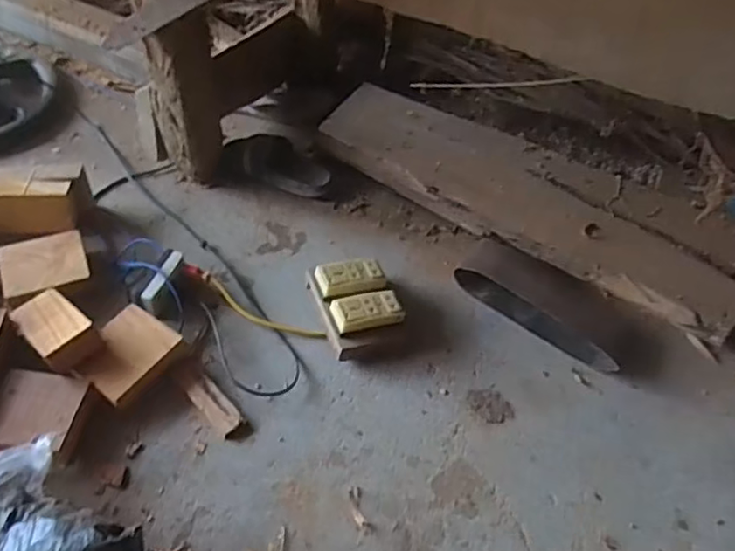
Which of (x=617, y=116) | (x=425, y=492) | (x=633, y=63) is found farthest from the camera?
(x=617, y=116)

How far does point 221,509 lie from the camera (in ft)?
2.476

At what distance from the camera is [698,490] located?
2.795ft

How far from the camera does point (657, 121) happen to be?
3.854ft

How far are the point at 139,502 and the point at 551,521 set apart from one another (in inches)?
20.26

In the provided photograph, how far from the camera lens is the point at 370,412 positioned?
86.3cm

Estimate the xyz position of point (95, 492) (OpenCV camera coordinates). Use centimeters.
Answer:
(-33.3, 26.7, 75.2)

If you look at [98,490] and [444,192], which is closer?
[98,490]

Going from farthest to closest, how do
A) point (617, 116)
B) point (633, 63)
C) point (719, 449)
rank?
1. point (617, 116)
2. point (719, 449)
3. point (633, 63)

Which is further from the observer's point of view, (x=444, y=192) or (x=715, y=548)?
(x=444, y=192)

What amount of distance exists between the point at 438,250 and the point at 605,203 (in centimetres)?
31.8

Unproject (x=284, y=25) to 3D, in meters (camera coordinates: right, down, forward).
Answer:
(-0.171, -0.514, 1.275)

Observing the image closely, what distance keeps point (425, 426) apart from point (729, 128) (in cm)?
76.4

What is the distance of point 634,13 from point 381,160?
545 millimetres

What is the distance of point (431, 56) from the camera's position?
4.445ft

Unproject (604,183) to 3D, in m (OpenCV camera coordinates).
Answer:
(0.440, -0.171, 1.171)

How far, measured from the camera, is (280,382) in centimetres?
87.9

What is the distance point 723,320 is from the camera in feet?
3.206

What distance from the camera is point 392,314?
915 millimetres

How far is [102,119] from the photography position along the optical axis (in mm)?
1237

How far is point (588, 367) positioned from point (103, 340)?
0.705m

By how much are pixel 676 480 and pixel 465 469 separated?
0.967 feet

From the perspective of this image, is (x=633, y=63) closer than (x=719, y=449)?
Yes
